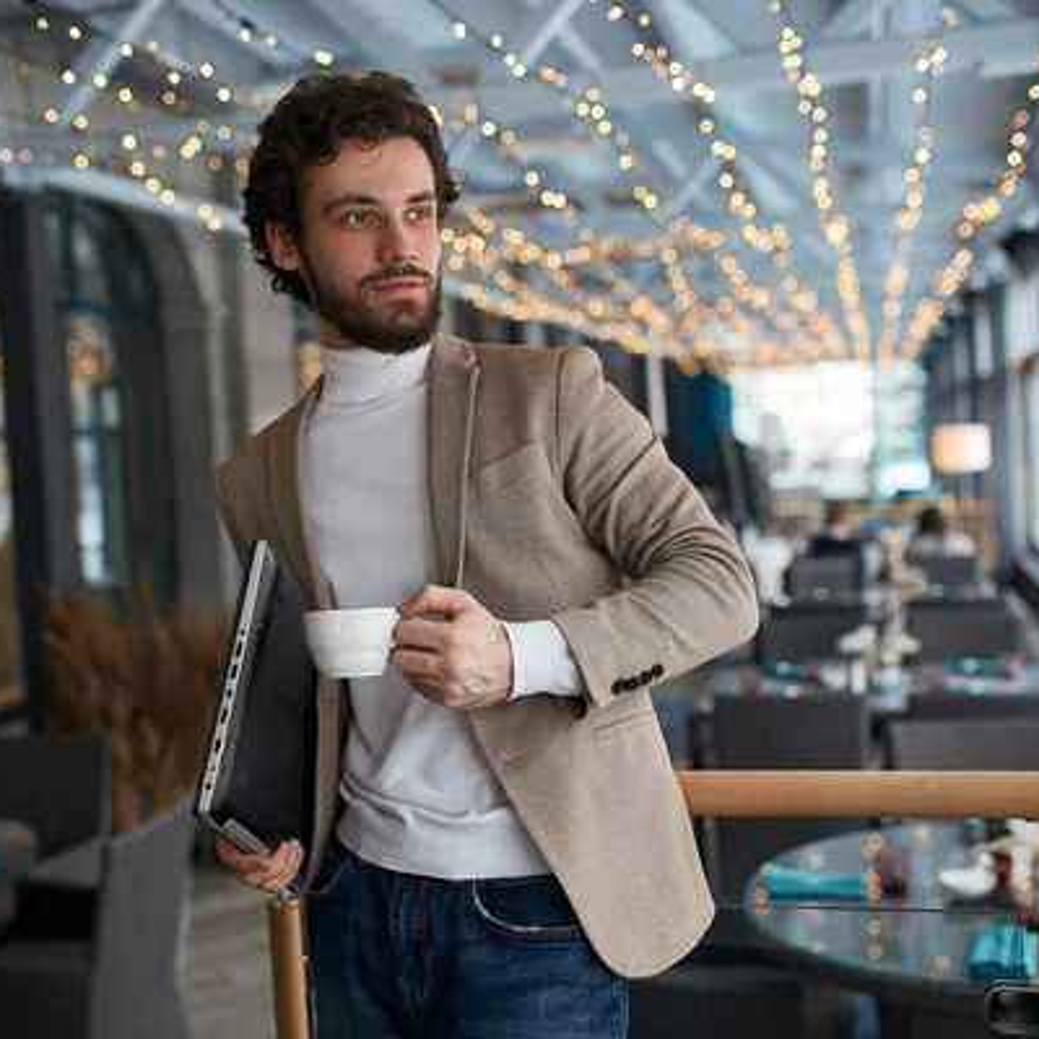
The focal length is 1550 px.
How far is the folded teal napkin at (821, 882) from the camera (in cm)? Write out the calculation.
Endpoints: (761, 880), (868, 887)
Actual span ≈ 22.6 cm
Span in pixels = sqrt((868 - 761)^2 + (887 - 880)^2) = 107 px
Distance from the camera = focal length * actual span / span in pixels = 1550 * 22.6 / 107 = 327.4 cm
